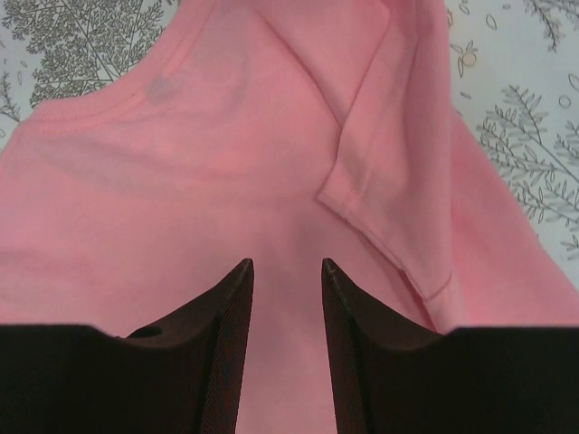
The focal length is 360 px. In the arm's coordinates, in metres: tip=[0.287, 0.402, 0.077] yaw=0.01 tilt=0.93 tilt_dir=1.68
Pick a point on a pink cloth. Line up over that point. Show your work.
Pink cloth: at (286, 135)
Where the gripper would land: (301, 259)
Gap right in the picture ≈ -0.008 m
Gap up in the picture ≈ 0.073 m
Picture right, in the arm's axes = (cos(yaw), sin(yaw)) = (cos(0.01), sin(0.01)) = (1.000, 0.010)
Picture up, in the arm's axes = (-sin(yaw), cos(yaw)) = (-0.010, 1.000)
Move = gap right * picture right + gap up * picture up = -0.008 * (1.000, 0.010) + 0.073 * (-0.010, 1.000) = (-0.009, 0.073) m
Goal = tip + move = (0.287, 0.402) + (-0.009, 0.073) = (0.278, 0.475) m
Length of the move = sqrt((-0.009)^2 + 0.073^2) = 0.074 m
Lined up already (within 0.02 m)? 0.074 >= 0.02, so no
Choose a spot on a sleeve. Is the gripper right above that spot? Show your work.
Sleeve: at (412, 181)
Where the gripper would land: (301, 259)
Gap right in the picture ≈ 0.063 m
Gap up in the picture ≈ 0.044 m
Picture right, in the arm's axes = (cos(yaw), sin(yaw)) = (cos(0.01), sin(0.01)) = (1.000, 0.010)
Picture up, in the arm's axes = (-sin(yaw), cos(yaw)) = (-0.010, 1.000)
Move = gap right * picture right + gap up * picture up = 0.063 * (1.000, 0.010) + 0.044 * (-0.010, 1.000) = (0.063, 0.045) m
Goal = tip + move = (0.287, 0.402) + (0.063, 0.045) = (0.350, 0.447) m
Length of the move = sqrt(0.063^2 + 0.045^2) = 0.077 m
Lined up (within 0.02 m)? 0.077 >= 0.02, so no
